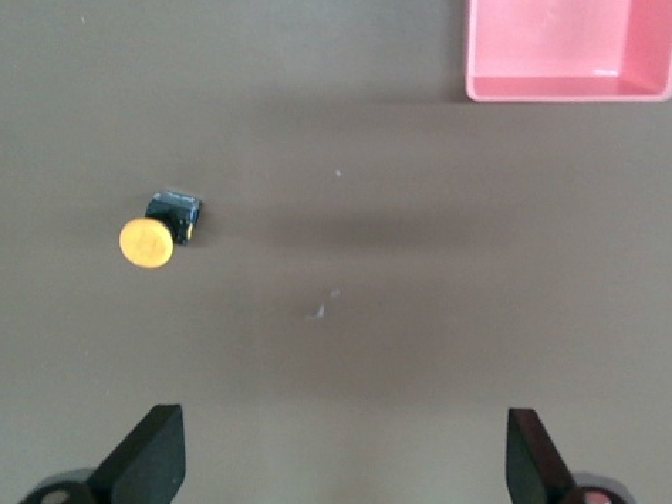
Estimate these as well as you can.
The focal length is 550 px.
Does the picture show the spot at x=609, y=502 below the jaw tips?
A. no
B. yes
B. yes

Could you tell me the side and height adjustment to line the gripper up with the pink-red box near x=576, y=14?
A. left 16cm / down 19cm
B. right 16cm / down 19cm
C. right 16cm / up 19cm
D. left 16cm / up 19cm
C. right 16cm / up 19cm

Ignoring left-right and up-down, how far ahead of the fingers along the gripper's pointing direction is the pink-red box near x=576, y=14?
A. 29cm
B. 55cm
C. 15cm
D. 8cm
A. 29cm

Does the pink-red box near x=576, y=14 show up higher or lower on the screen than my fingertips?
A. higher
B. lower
A. higher

